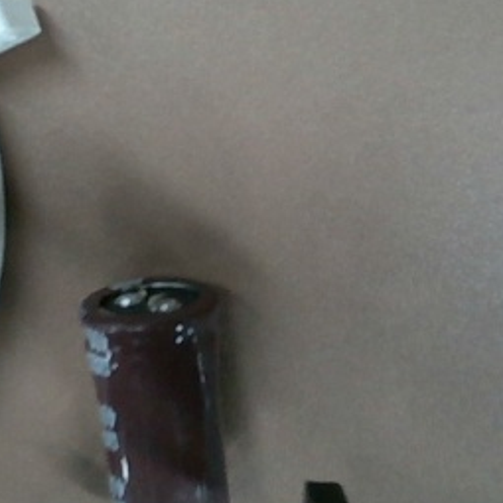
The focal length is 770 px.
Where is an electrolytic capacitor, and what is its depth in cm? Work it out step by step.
Pixel: (160, 431)
Opposite edges: (101, 435), (221, 429)
Size in the image = √((221 - 101)² + (435 - 429)²) = 120 px
Real size ≈ 2.5 cm
Depth = focal length × real size / size in the image = 770 × 2.5 / 120 = 16.0 cm
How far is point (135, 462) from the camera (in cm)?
15.5
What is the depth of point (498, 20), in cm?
15.5
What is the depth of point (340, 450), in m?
0.18
